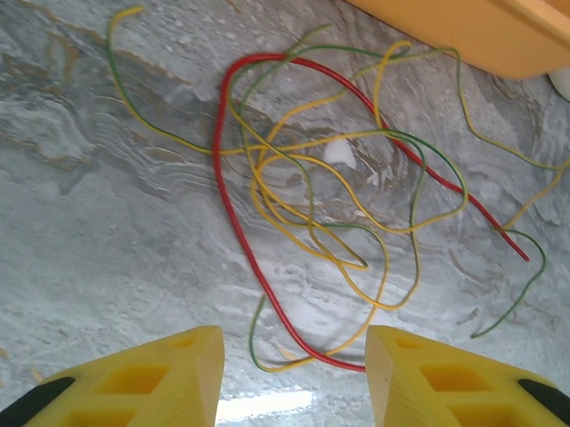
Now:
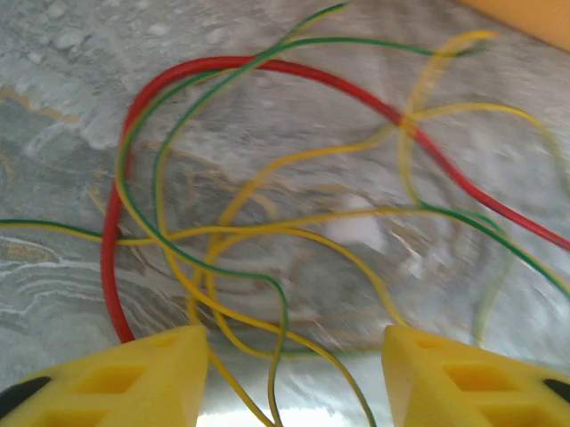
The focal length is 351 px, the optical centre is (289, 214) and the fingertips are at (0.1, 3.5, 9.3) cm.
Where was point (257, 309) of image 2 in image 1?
[289, 196]
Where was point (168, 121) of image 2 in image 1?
[239, 87]
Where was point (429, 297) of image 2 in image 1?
[383, 198]
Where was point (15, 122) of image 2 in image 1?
[160, 83]
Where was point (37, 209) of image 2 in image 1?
[173, 132]
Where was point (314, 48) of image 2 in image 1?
[314, 49]
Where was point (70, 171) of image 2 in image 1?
[188, 112]
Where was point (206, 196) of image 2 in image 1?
[259, 130]
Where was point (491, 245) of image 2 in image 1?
[415, 168]
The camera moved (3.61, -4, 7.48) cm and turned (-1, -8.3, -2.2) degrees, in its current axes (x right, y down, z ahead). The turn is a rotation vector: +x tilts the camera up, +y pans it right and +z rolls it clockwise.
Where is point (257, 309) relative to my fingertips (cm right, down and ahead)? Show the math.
In image 1: (289, 196)
Lens distortion: small
Without the rotation = (289, 196) rotated by (1, 8.3, 2.2) degrees = (341, 191)
Disparity in y = 191 − 309 = -118 px
Pixels from centre = 191 − 214 = -23 px
Depth = (focal length × move down − pixels from centre × move ahead) / disparity = (351 × (-4) − (-23) × 7.48) / (-118) = (-1404 − (-172.04)) / (-118) = -1231.96 / (-118) = 10.4 cm
Right of the camera = (x − centre x) × depth / focal length = (257 − 289) × 10.4 / 351 = -0.9 cm
Down from the camera = (y − centre y) × depth / focal length = (309 − 214) × 10.4 / 351 = 2.8 cm
From the fingertips = (right, down, depth) − fingertips = (-0.9, 2.8, 10.4) − (0.1, 3.5, 9.3) = (-1.0, -0.7, 1.1) cm
Is that point where the fingertips would close? maybe
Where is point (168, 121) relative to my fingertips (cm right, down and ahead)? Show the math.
In image 1: (239, 87)
Lens distortion: small
Without the rotation = (239, 87) rotated by (1, 8.3, 2.2) degrees = (295, 80)
Disparity in x = 295 − 168 = 127 px
Pixels from centre = 295 − 289 = 6 px
Depth = (focal length × move right − pixels from centre × move ahead) / disparity = (351 × 3.61 − 6 × 7.48) / 127 = (1267.11 − 44.88) / 127 = 1222.23 / 127 = 9.6 cm
Right of the camera = (x − centre x) × depth / focal length = (168 − 289) × 9.6 / 351 = -3.3 cm
Down from the camera = (y − centre y) × depth / focal length = (121 − 214) × 9.6 / 351 = -2.5 cm
From the fingertips = (right, down, depth) − fingertips = (-3.3, -2.5, 9.6) − (0.1, 3.5, 9.3) = (-3.4, -6.0, 0.3) cm
Is that point where the fingertips would close? no
